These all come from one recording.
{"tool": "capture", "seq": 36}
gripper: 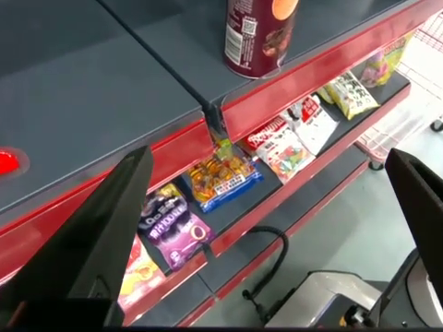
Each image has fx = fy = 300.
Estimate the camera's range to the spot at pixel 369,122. The depth is 35.3 inches.
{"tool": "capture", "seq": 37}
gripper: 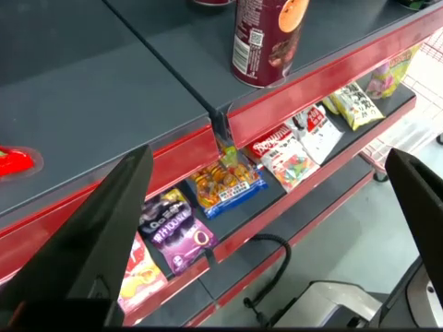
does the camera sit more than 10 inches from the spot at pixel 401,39 Yes.
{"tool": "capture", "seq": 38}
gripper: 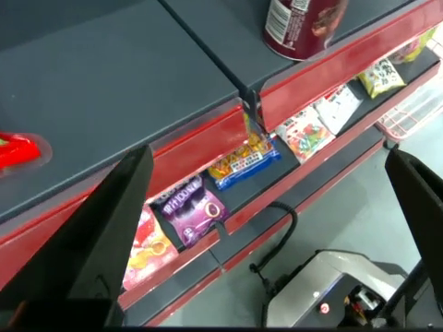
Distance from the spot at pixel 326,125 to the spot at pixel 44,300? It's about 29.7 inches.
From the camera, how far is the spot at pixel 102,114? Depth: 9.5 inches.
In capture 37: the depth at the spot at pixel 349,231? Around 49.3 inches.
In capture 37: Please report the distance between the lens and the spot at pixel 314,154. 31.3 inches, roughly.
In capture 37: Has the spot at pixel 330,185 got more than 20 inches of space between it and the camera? Yes.
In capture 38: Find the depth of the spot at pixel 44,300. It's roughly 2.7 inches from the lens.
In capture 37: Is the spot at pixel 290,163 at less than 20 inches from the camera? No.
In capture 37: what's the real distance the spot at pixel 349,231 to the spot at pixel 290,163 That's roughly 26.6 inches.
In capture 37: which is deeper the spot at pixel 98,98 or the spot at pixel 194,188 I'd go with the spot at pixel 194,188.
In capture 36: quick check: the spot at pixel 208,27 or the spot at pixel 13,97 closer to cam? The spot at pixel 13,97, it seems.
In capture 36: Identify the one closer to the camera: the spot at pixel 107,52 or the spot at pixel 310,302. I'd say the spot at pixel 107,52.
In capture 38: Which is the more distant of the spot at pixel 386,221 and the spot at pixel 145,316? That's the spot at pixel 386,221.
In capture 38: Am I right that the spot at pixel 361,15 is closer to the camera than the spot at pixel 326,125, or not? Yes.
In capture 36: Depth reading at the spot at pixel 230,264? 40.5 inches.
